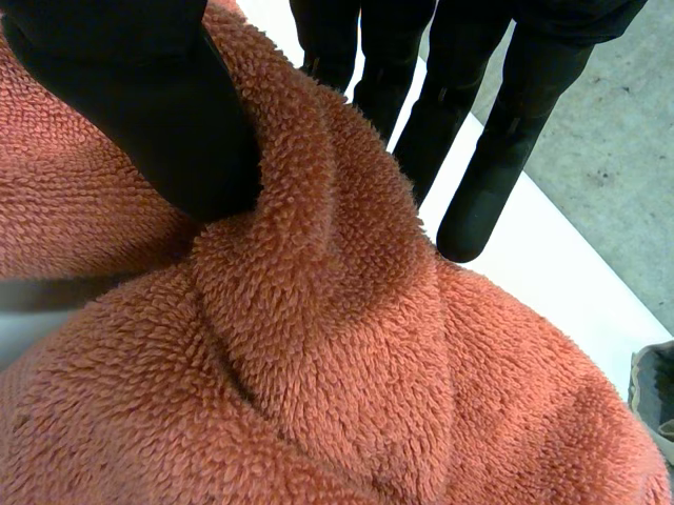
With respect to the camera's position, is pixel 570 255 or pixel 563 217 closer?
pixel 570 255

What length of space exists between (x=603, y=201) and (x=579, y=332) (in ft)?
1.138

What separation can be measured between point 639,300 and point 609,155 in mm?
214

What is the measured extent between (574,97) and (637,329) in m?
0.343

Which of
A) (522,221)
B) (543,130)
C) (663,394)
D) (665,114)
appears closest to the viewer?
(663,394)

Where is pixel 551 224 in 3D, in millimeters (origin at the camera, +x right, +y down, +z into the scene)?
(285, -32, 540)

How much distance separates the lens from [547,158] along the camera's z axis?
25.18 inches

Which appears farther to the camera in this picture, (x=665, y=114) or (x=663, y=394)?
(x=665, y=114)

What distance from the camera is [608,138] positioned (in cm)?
58.7

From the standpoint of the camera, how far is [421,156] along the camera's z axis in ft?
0.460

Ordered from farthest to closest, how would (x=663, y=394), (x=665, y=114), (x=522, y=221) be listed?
(x=665, y=114), (x=522, y=221), (x=663, y=394)

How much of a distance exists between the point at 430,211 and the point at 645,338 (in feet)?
1.129

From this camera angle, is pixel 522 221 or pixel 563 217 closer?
pixel 522 221

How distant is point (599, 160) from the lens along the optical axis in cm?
59.7

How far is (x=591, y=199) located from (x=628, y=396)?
14.79 inches

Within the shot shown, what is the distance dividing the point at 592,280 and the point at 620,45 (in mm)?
336

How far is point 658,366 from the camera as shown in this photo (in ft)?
1.195

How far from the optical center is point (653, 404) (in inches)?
12.52

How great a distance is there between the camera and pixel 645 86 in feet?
1.816

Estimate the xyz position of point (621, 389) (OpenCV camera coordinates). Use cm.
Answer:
(22.8, 11.2, 32.5)

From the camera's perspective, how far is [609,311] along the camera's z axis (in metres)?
0.445

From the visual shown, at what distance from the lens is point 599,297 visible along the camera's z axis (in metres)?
0.458

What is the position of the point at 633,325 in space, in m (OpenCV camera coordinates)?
(0.346, 0.088, 0.473)
